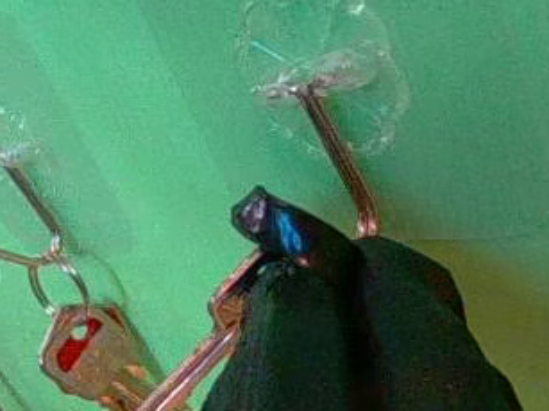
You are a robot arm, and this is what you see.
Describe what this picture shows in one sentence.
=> A dark gripper is at a metal key beneath a metal hook on a green surface, with another key on a ring hanging from a second hook at the left.
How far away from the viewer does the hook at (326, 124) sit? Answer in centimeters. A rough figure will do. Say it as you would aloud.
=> Ten centimetres
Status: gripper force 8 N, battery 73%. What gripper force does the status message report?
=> The gripper force is 8 N.
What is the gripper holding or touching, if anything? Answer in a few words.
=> A metal key by a hook
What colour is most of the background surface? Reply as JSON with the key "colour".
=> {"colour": "green"}
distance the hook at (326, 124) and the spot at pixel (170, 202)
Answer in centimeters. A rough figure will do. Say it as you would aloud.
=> Four centimetres
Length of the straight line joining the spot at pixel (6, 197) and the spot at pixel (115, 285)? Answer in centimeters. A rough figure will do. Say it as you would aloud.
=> Three centimetres
